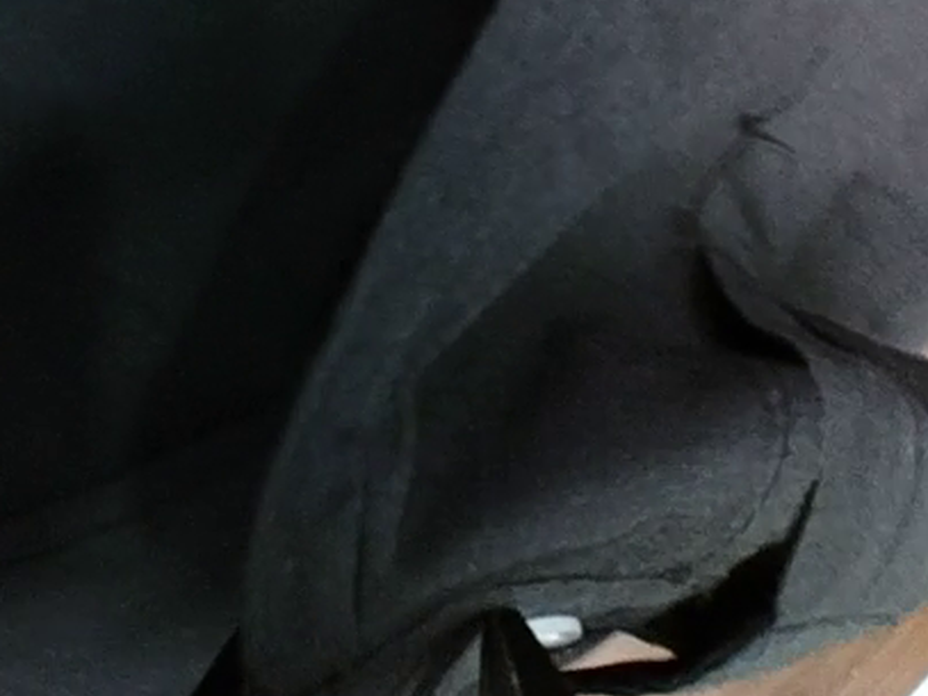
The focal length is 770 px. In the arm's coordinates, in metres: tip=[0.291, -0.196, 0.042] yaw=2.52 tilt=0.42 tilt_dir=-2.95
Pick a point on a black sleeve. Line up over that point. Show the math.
Black sleeve: at (587, 361)
Where the gripper would land: (385, 645)
Gap right in the image ≈ 0.038 m
Gap up in the image ≈ 0.032 m
Image right, in the arm's axes = (cos(yaw), sin(yaw)) = (cos(2.52), sin(2.52)) = (-0.813, 0.582)
Image up, in the arm's axes = (-sin(yaw), cos(yaw)) = (-0.582, -0.813)
Move = gap right × image right + gap up × image up = 0.038 × (-0.813, 0.582) + 0.032 × (-0.582, -0.813) = (-0.050, -0.004) m
Goal = tip + move = (0.291, -0.196) + (-0.050, -0.004) = (0.241, -0.200) m
Length of the move = √((-0.050)² + (-0.004)²) = 0.050 m
Lined up before the move (within 0.02 m)? 0.050 ≥ 0.02, so no
